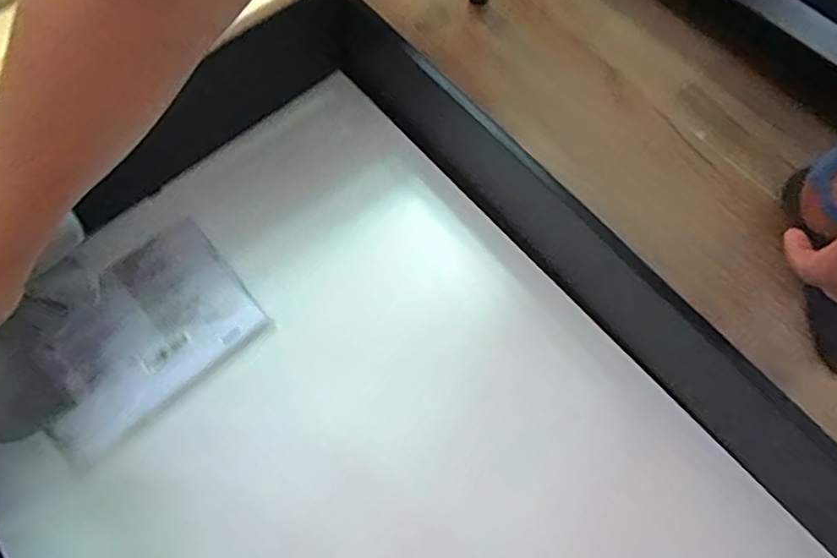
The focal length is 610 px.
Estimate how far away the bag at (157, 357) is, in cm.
64.4
